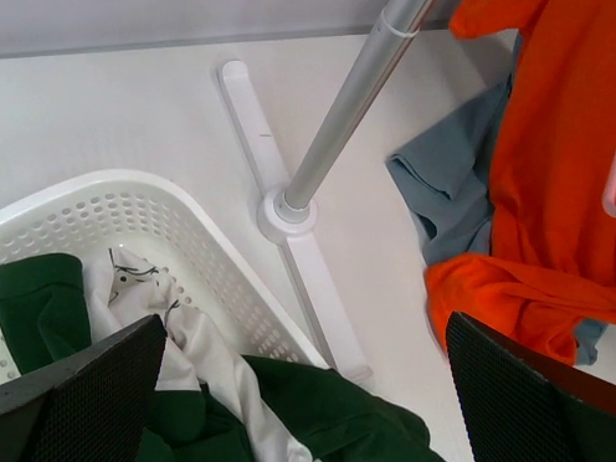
Question: If a grasp were aimed at the exact centre of this view, on which side of the white basket at (134,210) would the gripper close, right or left?
Answer: right

Question: Compared with the spot now at the image centre, does the orange shirt at (568,263) slip out of the picture later or earlier when the camera turns right?
Answer: later

Question: Tapping the orange shirt at (568,263) on its left edge sends it which way, away from the centre or toward the centre of the image?
Answer: away from the centre

